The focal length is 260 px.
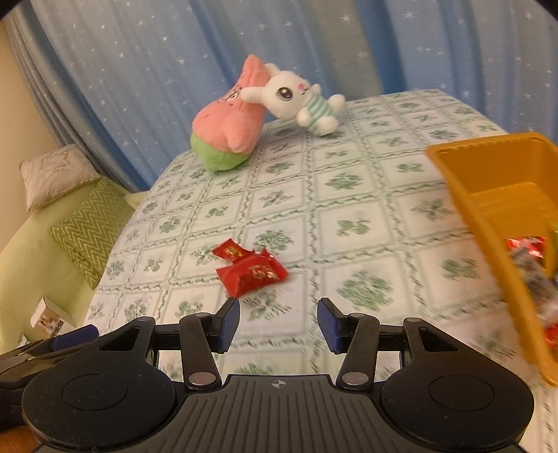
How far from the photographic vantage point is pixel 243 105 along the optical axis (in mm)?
441

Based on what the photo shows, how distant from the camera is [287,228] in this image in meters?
0.327

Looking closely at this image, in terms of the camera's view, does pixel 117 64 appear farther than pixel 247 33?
Yes

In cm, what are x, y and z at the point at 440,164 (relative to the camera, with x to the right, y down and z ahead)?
(16.5, -7.9, 22.1)

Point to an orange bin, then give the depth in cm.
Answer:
(488, 195), 24.3 cm

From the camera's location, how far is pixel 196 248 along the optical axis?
1.199 feet

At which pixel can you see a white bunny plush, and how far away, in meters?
(300,101), 0.427 meters

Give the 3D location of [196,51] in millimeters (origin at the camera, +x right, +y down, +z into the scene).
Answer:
(-267, -618, 654)

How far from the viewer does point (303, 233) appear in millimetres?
313

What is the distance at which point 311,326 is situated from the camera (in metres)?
0.228

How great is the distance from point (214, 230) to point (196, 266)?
0.065 m

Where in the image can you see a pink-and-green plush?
(230, 132)

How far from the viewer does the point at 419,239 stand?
0.247 meters

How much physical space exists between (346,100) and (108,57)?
0.952m

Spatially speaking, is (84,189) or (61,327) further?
(84,189)

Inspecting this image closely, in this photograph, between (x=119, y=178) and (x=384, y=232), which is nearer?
(x=384, y=232)

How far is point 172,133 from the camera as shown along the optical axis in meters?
0.933

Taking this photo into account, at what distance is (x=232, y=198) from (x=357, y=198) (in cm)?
20.1

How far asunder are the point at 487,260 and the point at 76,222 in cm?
131.1

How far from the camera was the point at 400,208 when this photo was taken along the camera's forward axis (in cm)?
28.4
